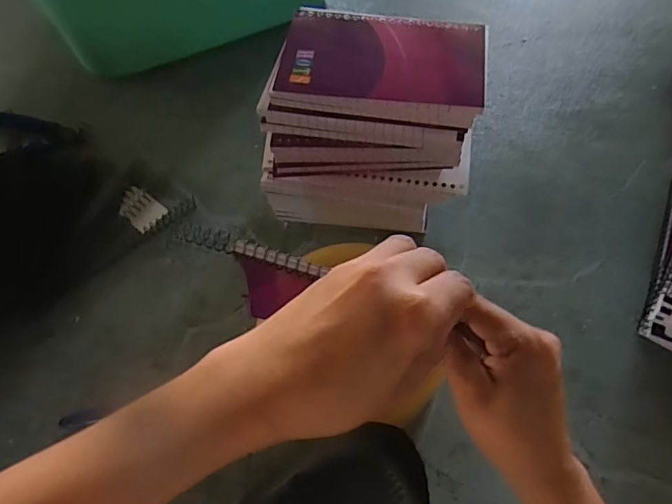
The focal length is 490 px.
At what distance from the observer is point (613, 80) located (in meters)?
0.506

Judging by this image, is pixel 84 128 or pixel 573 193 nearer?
pixel 573 193

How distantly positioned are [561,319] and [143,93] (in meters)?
0.461

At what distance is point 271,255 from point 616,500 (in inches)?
10.96

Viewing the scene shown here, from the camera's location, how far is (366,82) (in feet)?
1.007

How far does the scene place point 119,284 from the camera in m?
0.409

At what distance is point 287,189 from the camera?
1.291 feet

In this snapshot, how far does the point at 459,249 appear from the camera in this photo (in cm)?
41.4

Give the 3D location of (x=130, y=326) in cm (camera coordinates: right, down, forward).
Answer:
(-16.8, 6.1, 39.7)

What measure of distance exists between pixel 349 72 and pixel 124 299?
0.848ft

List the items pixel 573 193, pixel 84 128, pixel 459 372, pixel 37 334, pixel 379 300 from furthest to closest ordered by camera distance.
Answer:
pixel 84 128, pixel 573 193, pixel 37 334, pixel 459 372, pixel 379 300

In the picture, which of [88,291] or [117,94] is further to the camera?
[117,94]

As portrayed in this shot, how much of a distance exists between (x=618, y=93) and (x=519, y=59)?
0.347 ft

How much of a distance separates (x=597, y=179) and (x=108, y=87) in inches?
19.71

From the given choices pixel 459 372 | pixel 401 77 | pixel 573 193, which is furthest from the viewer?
pixel 573 193

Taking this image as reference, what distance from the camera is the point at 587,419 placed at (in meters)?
0.342

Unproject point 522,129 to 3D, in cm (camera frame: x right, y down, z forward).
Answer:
(18.4, -12.2, 48.2)

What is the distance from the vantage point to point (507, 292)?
391 millimetres

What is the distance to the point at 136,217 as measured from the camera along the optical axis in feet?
1.438

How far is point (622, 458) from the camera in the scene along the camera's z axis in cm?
33.1

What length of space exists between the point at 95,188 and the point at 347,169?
0.248 meters

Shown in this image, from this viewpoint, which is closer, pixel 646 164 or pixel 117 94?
pixel 646 164

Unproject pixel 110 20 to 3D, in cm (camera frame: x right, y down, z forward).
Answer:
(-21.9, -22.5, 47.3)
